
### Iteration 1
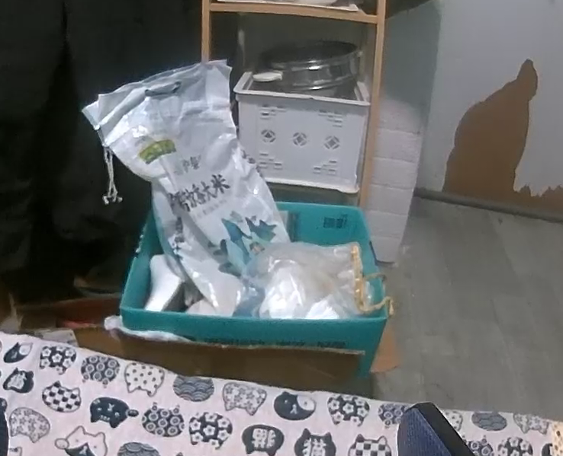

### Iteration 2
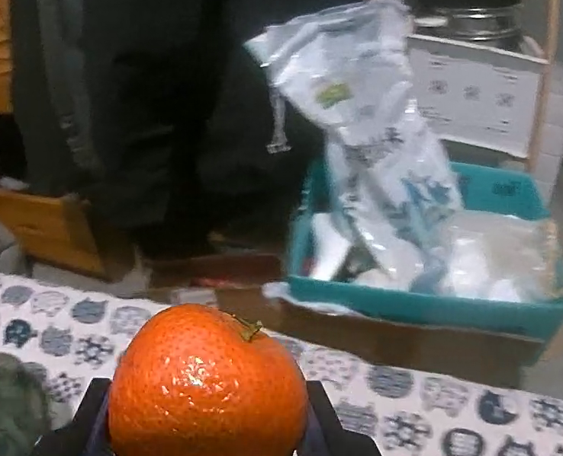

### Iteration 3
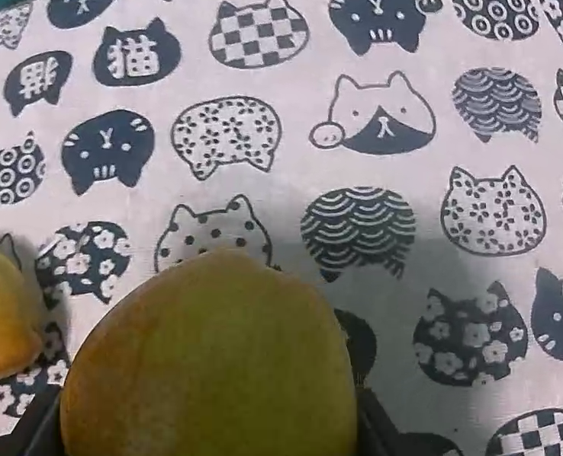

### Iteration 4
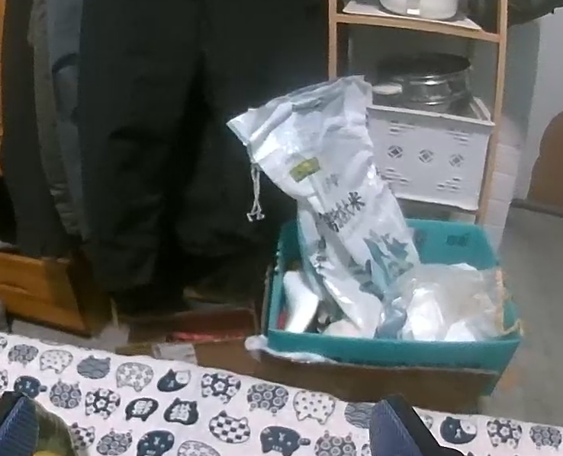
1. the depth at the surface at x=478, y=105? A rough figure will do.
Around 80cm
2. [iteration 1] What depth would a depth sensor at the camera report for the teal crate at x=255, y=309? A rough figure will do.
Around 62cm
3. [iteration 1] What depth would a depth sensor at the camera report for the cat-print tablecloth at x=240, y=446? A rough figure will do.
Around 41cm
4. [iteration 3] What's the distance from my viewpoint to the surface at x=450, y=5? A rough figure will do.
Around 18cm
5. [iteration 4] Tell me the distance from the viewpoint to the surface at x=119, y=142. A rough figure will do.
Around 59cm
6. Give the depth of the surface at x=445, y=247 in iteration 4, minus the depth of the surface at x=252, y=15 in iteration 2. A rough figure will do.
24cm
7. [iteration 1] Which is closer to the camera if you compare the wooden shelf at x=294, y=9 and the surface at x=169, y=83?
The surface at x=169, y=83
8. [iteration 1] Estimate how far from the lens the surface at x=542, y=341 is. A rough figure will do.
Around 110cm
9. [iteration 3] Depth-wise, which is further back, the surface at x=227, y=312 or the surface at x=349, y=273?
The surface at x=349, y=273
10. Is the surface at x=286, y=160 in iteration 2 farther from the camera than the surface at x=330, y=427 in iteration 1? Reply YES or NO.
YES
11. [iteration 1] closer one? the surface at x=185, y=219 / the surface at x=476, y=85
The surface at x=185, y=219
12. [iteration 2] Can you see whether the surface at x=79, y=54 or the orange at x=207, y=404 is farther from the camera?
The surface at x=79, y=54
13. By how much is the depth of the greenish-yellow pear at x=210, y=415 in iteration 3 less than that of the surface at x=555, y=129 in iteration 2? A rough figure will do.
88cm
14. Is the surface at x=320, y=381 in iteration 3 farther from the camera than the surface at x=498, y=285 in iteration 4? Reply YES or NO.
NO
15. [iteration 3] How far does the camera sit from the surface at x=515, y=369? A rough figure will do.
Around 14cm
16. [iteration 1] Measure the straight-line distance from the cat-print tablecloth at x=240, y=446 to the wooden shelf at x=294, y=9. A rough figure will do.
Around 65cm
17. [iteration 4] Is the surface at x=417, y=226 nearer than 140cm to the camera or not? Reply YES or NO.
YES
